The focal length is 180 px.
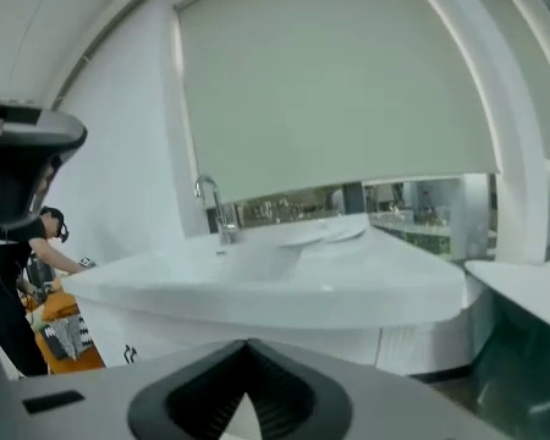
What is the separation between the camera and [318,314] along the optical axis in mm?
177

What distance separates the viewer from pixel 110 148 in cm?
87.5

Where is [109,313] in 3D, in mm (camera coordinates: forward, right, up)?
(330, -438, -237)

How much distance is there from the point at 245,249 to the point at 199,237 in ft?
0.94

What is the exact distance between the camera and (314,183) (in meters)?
0.81

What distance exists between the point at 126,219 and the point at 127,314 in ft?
2.68

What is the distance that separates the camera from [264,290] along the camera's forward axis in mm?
192

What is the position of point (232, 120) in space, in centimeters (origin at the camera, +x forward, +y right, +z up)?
(87.2, -19.8, 50.6)

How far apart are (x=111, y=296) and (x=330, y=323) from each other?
40.6cm

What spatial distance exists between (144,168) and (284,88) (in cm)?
79.0

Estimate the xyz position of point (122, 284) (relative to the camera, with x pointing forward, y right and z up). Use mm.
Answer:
(259, -282, -112)

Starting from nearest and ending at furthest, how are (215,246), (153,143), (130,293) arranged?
1. (130,293)
2. (215,246)
3. (153,143)

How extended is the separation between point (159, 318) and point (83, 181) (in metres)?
1.52

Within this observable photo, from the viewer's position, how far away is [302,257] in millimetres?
411

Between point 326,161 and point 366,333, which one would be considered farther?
point 326,161

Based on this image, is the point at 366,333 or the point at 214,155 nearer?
the point at 366,333

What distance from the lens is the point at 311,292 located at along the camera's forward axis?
18.1cm

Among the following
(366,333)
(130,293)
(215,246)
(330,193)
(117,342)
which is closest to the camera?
(366,333)

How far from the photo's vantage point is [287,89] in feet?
2.61

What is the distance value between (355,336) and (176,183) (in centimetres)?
88.4

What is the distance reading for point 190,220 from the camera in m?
0.85

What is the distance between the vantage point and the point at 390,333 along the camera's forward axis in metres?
0.19
